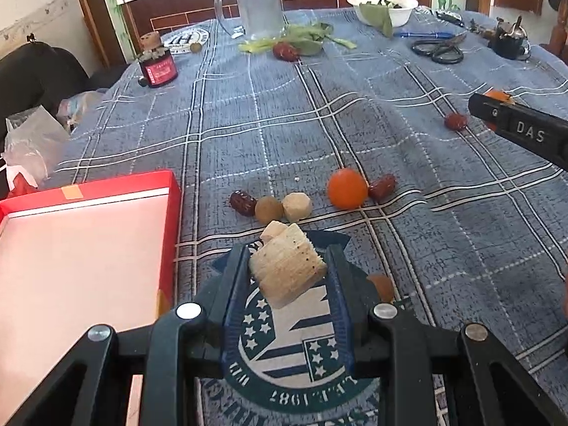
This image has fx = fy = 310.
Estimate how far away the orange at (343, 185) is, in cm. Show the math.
Real span ≈ 3.2 cm
Edges: (332, 174), (361, 204)
Apparent span = sqrt((361 - 332)^2 + (204 - 174)^2) = 42 px
Depth = focal length * real span / apparent span = 310 * 3.2 / 42 = 23.6 cm
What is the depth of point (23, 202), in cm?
25.8
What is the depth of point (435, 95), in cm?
34.4
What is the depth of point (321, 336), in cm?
17.4
